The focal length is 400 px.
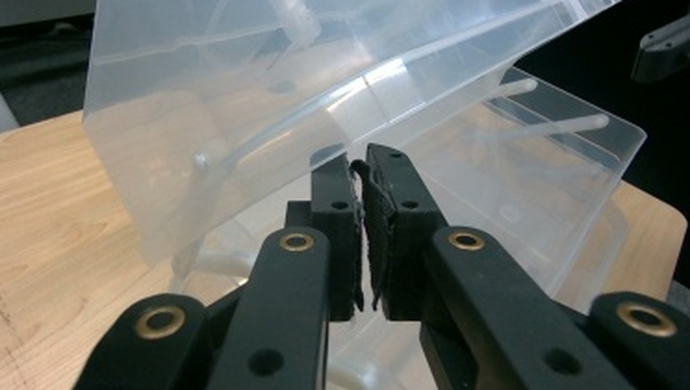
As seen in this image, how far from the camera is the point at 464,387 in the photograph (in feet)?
0.22

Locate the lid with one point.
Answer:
(305, 65)

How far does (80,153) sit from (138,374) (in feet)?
1.47

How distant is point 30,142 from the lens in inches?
16.10

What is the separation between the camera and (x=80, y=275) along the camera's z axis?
0.32m

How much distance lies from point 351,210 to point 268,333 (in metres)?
0.04

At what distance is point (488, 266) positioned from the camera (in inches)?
2.76

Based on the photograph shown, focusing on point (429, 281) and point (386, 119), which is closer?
point (429, 281)

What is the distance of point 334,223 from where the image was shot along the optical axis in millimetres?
84

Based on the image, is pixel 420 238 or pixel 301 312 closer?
pixel 301 312

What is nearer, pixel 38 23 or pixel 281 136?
pixel 281 136

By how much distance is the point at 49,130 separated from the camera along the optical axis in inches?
16.78

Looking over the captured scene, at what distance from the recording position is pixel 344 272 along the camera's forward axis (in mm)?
84

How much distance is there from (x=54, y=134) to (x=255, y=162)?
43.7 cm

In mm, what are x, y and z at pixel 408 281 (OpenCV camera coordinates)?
(14, 18, 87)

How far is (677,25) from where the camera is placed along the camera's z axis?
0.851ft

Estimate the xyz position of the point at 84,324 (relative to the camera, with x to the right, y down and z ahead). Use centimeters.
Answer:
(-19.4, 9.6, 29.1)

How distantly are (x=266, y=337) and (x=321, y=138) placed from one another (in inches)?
2.33
